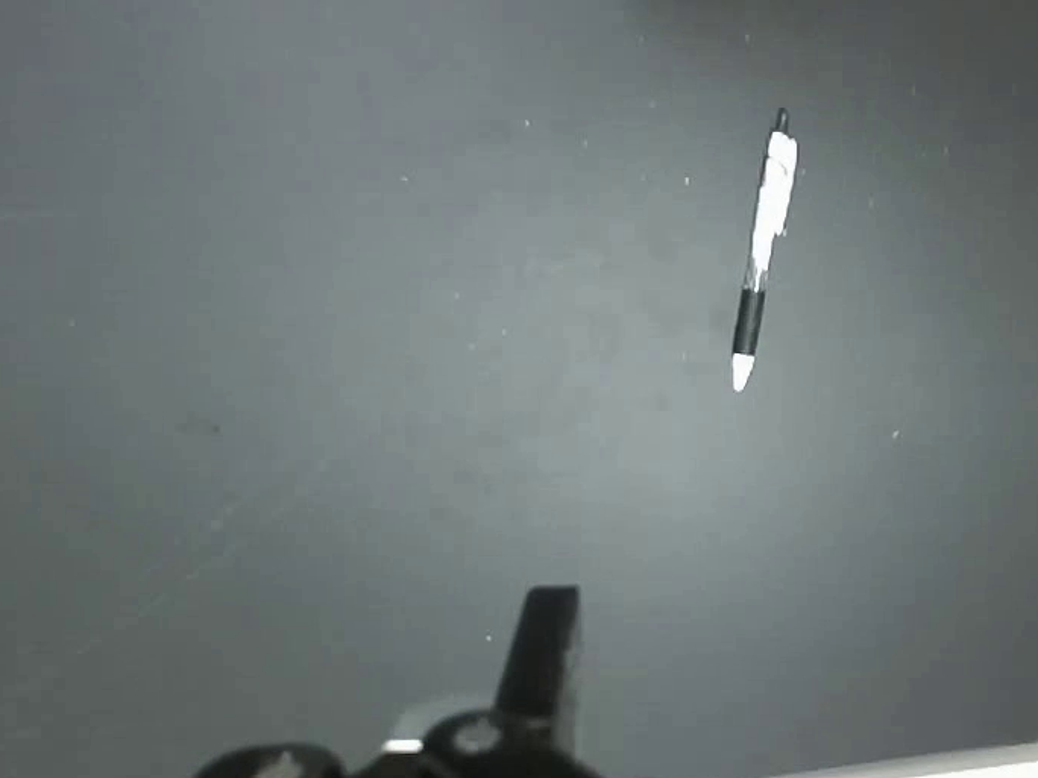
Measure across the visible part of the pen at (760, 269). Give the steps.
True size ≈ 14.1 cm
Endpoints: (738, 392), (788, 116)
Size in pixels = √((788 − 738)² + (392 − 116)²) = 280 px
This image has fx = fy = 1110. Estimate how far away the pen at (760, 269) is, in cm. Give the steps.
Depth = focal length × true size ÷ size in pixels = 1110 × 14.1 ÷ 280 = 55.9 cm
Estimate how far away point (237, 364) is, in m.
0.569
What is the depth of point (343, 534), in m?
0.612
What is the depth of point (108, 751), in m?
0.655
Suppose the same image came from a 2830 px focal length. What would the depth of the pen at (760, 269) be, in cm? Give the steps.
Depth = focal length × true size ÷ size in pixels = 2830 × 14.1 ÷ 280 = 142.5 cm
